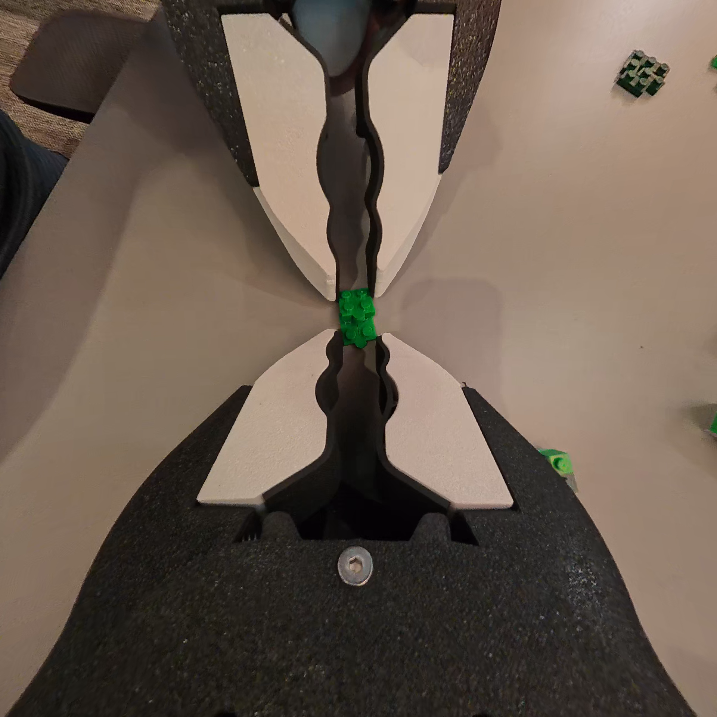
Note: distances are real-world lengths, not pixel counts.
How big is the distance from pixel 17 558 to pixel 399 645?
0.575ft

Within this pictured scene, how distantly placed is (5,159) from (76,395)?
139mm

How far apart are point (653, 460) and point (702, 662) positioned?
3.24 inches

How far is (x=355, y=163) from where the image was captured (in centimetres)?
16.4

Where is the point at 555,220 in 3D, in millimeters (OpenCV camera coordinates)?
(106, -75, 162)

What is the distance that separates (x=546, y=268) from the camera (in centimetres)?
15.7

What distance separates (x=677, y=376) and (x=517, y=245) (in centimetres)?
10.1

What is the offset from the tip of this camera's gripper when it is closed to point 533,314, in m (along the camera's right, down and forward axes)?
(0.089, -0.013, 0.009)

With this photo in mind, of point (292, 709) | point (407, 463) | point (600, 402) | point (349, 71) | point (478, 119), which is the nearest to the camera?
point (292, 709)

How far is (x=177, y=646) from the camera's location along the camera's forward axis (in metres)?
0.041

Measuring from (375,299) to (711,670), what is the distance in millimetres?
215

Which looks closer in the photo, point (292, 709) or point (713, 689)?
point (292, 709)

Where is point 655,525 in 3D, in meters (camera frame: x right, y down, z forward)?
(0.135, 0.076, 0.136)

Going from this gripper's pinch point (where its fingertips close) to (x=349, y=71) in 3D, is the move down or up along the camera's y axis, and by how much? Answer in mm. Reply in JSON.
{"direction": "up", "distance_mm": 102}

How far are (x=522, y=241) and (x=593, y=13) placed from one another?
0.166 meters

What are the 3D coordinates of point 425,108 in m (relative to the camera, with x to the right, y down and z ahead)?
(0.022, -0.083, 0.100)

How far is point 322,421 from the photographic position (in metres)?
0.082

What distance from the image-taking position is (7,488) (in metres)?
0.130

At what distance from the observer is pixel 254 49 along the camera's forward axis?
8.5 cm

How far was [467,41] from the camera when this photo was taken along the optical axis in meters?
0.092

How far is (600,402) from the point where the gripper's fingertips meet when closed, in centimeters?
12.1

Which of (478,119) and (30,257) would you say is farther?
(478,119)

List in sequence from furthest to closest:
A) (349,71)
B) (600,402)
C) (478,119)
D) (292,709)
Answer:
(478,119), (600,402), (349,71), (292,709)

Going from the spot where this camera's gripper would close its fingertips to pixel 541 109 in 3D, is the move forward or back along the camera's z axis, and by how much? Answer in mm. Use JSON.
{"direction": "forward", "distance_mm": 31}

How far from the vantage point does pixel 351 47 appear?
0.353ft

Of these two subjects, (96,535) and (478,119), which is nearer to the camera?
(96,535)

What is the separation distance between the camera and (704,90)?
7.08 inches
